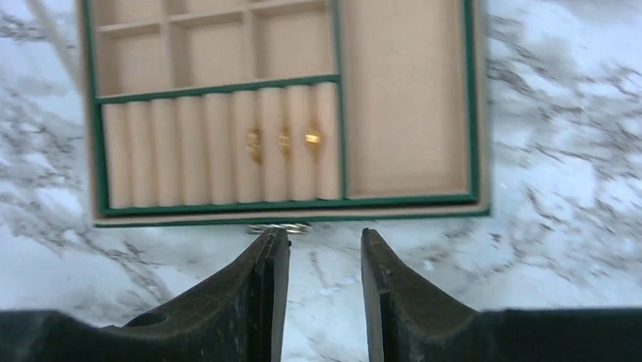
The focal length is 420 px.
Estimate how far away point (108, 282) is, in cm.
31.8
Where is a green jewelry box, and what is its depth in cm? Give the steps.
Position in the image: (285, 103)
Edges: (83, 87), (485, 79)
Apparent span = sqrt((485 - 83)^2 + (87 - 79)^2) = 402 px
Real span: about 22.4 cm
Distance from the camera = focal length * real span / apparent span = 420 * 22.4 / 402 = 23.4 cm
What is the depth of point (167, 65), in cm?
23.9
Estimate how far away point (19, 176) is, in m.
0.33
